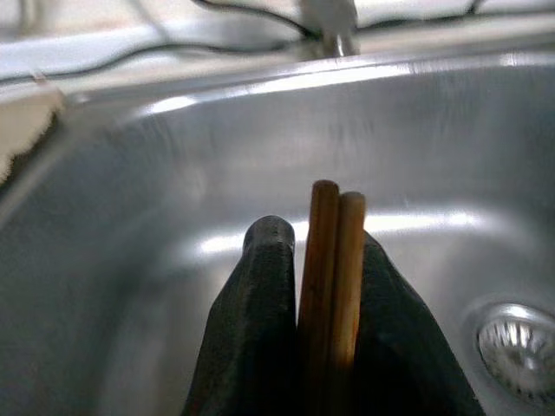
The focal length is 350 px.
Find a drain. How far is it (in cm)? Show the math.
Pixel: (517, 334)
Edge pixels: (516, 305), (516, 394)
Size in pixels = 394 - 305 = 89 px
Real size: about 7.9 cm
Distance = focal length * real size / size in pixels = 350 * 7.9 / 89 = 31.1 cm
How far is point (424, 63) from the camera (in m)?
0.314
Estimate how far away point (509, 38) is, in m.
0.336
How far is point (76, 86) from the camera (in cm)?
33.3
